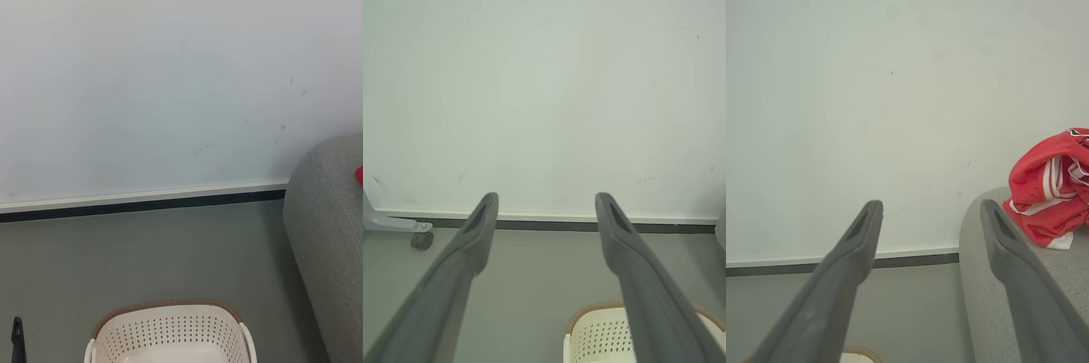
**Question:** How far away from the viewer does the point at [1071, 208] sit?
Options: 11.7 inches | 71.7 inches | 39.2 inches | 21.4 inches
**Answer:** 11.7 inches

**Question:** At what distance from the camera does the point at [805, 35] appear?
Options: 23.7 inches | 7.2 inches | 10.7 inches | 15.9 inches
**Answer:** 23.7 inches

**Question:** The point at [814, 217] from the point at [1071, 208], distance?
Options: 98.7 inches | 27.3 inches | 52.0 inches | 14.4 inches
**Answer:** 27.3 inches

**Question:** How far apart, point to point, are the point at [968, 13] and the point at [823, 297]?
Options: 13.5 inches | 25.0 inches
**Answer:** 25.0 inches

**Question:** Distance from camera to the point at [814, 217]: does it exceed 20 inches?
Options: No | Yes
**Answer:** Yes

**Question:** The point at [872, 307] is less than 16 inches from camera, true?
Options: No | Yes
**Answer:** No

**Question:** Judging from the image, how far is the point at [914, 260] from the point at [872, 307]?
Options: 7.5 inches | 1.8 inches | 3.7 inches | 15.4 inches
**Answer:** 7.5 inches

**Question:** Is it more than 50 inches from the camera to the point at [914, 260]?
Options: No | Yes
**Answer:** No

